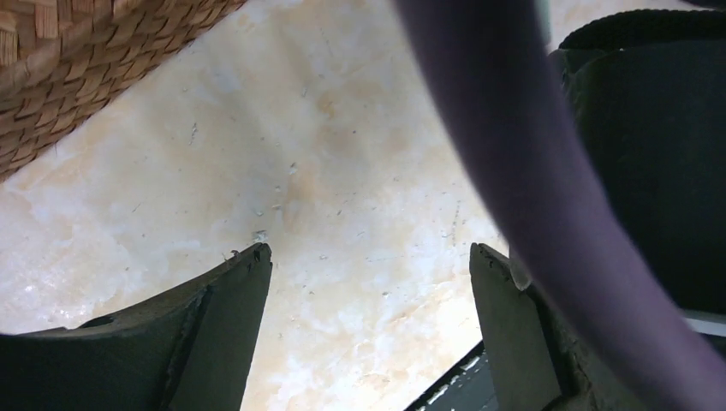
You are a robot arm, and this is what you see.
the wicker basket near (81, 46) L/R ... Left
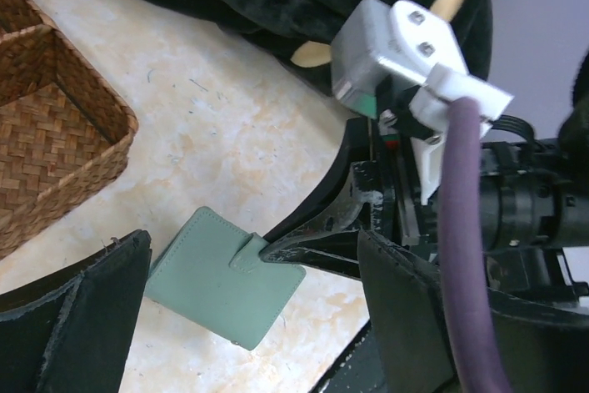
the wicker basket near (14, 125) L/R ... Left
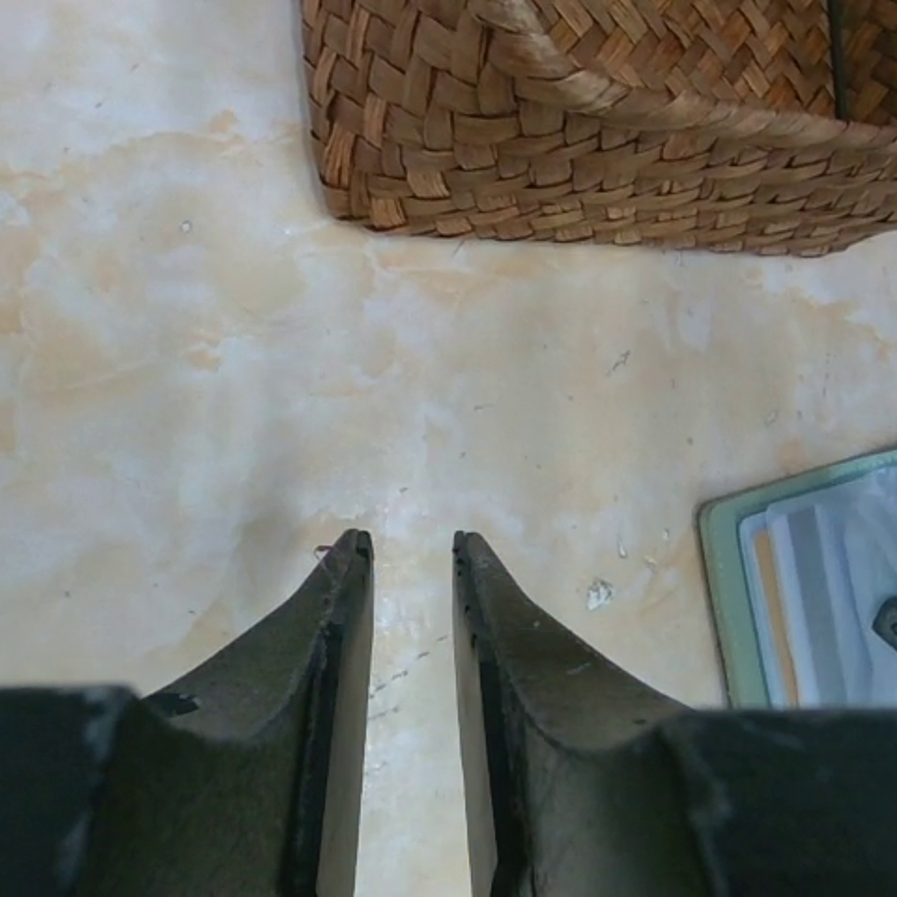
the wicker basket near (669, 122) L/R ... Right
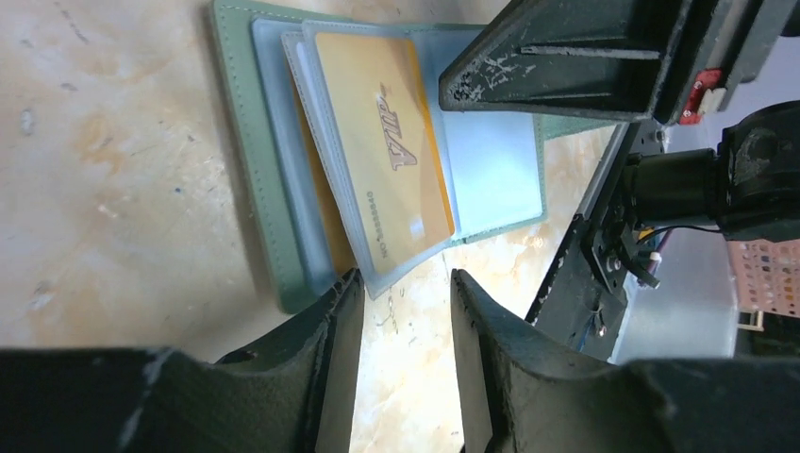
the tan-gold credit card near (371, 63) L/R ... Left
